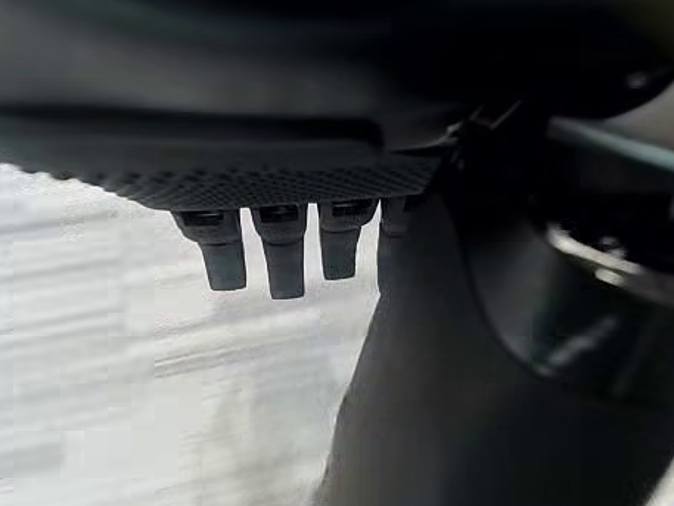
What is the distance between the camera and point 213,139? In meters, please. Roughly 0.062 m.
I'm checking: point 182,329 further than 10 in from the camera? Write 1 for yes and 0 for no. 1
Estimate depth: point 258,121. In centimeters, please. Approximately 6.0 cm.
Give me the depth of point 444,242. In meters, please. Point 444,242 sits about 0.066 m away.
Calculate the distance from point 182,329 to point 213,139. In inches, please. About 18.8 in, straight-line.
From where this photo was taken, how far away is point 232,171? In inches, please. Looks like 2.8 in.
